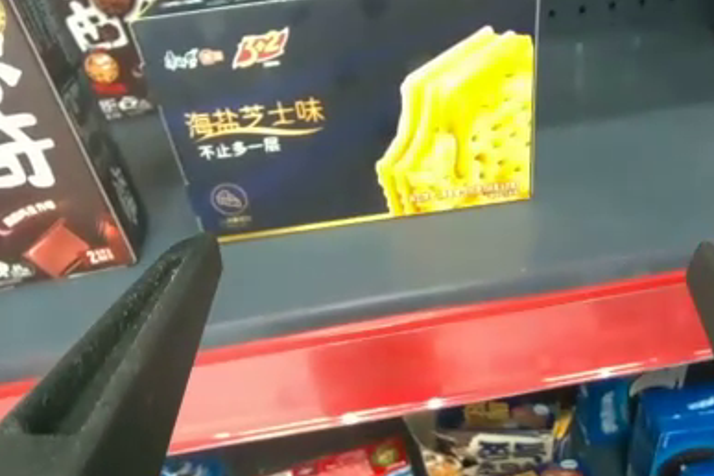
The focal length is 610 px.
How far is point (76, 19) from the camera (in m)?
0.38
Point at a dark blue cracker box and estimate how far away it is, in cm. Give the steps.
Pixel: (351, 111)
Edge pixels: (166, 124), (535, 75)
Span in the image = √((535 − 166)² + (124 − 75)²) = 372 px
True span ≈ 16.1 cm
Depth = focal length × true span / span in the image = 610 × 16.1 / 372 = 26.4 cm
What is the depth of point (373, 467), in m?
0.56
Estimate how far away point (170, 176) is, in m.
0.35
